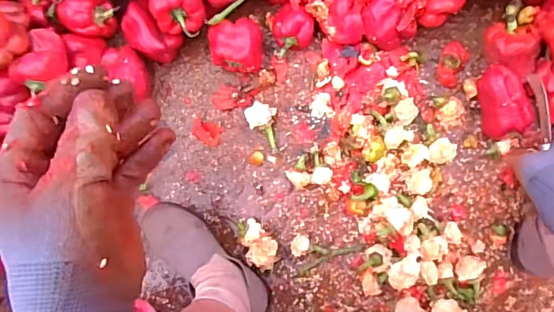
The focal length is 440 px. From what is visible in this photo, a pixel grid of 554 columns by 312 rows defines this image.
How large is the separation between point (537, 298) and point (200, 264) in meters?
0.523

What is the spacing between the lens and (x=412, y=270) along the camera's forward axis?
63.9 cm

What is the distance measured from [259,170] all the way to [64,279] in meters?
0.532

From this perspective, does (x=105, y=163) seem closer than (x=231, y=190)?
Yes

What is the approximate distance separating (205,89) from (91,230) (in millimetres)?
576

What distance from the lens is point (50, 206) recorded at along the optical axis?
226 mm

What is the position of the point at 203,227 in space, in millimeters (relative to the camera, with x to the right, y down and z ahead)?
(-108, 109, 686)

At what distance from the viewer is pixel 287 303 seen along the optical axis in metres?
0.723

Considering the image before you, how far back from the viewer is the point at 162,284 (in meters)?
0.763

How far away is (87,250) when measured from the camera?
0.228 metres

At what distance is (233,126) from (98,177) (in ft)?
1.738

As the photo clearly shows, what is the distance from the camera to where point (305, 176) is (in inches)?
28.00

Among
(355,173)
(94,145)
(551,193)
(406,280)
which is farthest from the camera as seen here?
(355,173)

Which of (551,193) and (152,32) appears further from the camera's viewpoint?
(152,32)

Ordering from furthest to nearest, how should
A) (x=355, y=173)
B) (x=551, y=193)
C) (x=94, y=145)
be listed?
(x=355, y=173) → (x=551, y=193) → (x=94, y=145)

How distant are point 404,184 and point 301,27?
0.302 m

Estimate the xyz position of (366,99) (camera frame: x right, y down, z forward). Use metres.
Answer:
(0.147, -0.091, 0.698)

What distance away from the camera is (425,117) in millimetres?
699

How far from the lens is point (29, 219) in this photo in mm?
227

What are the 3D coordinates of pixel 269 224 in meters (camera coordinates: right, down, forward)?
(-0.010, 0.114, 0.737)

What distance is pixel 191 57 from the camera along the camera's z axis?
795mm

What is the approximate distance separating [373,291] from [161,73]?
0.516 metres

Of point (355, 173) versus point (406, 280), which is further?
point (355, 173)
